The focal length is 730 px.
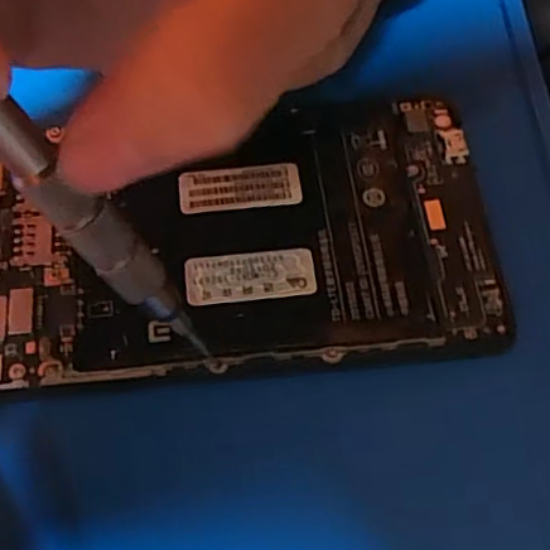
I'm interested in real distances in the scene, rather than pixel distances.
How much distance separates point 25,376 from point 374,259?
0.085 meters

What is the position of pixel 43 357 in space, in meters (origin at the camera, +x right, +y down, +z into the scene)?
(-0.052, 0.018, 0.160)

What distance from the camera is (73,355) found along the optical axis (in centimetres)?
16.1

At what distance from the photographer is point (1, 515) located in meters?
0.152

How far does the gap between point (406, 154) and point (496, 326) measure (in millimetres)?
50

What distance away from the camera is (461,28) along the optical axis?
0.209 m

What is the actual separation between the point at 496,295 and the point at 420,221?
0.026m

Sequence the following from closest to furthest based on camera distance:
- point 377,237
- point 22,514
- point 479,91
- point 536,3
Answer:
point 22,514 → point 377,237 → point 479,91 → point 536,3

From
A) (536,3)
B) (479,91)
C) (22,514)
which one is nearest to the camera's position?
(22,514)

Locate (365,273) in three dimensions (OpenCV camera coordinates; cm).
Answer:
(2.1, 0.0, 17.5)

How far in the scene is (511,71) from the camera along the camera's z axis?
0.203 meters

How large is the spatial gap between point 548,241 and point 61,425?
12.1 cm

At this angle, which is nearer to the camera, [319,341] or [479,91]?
[319,341]

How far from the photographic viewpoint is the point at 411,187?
0.185 m

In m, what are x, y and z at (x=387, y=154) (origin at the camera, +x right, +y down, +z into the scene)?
(0.029, -0.030, 0.189)

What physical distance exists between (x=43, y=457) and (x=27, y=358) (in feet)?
0.072

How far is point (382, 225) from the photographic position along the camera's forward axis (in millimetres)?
181

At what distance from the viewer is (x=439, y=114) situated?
0.640 feet

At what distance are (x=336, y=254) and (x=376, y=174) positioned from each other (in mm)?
25

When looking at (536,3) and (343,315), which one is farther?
(536,3)

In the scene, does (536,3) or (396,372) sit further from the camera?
(536,3)

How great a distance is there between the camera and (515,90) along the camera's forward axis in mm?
200

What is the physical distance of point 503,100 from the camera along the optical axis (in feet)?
0.652
